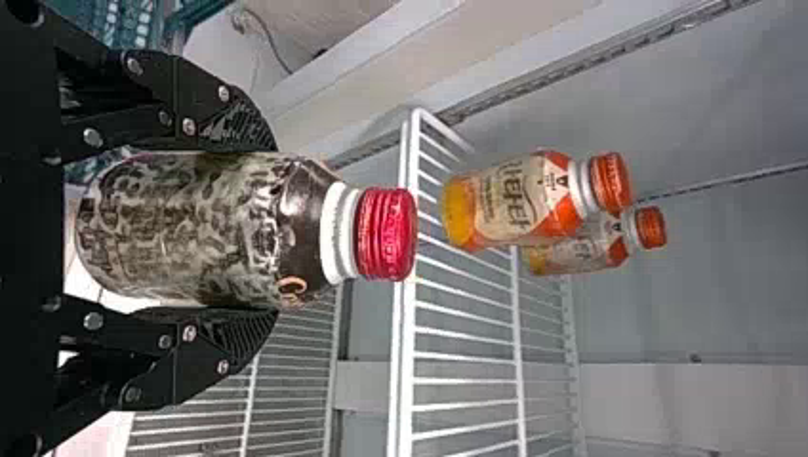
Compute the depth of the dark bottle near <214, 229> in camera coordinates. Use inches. about 5.9 inches
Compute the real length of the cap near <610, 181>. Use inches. about 1.5 inches
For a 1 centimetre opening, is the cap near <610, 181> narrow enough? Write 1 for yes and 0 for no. 0
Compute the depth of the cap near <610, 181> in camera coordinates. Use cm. about 26.6 centimetres
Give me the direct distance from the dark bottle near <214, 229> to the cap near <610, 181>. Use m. about 0.233 metres
